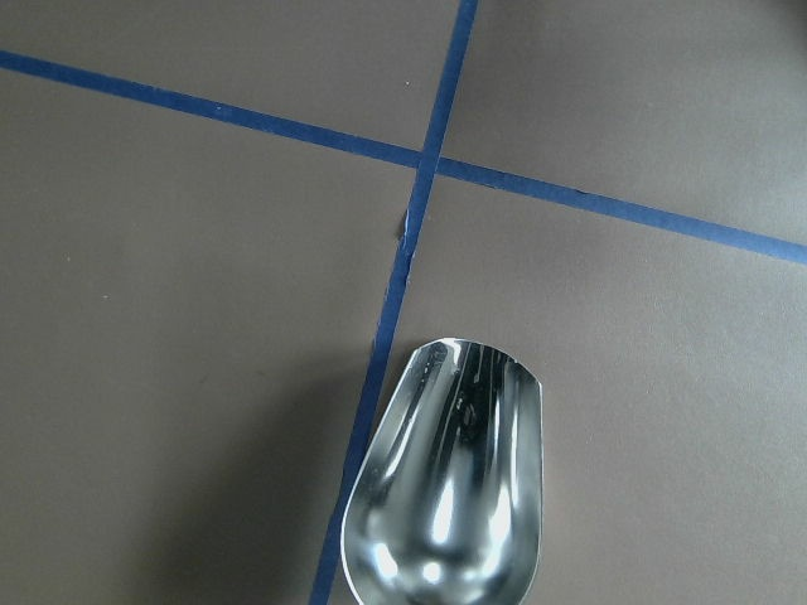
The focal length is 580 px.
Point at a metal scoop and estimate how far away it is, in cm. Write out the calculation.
Position in the image: (447, 493)
Endpoints: (359, 471), (541, 471)
Size in the image = 541 - 359 = 182 px
Real size: about 9.2 cm
Distance = focal length * real size / size in the image = 580 * 9.2 / 182 = 29.3 cm
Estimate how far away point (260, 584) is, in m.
0.320
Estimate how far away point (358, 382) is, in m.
0.324
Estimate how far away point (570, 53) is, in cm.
33.1
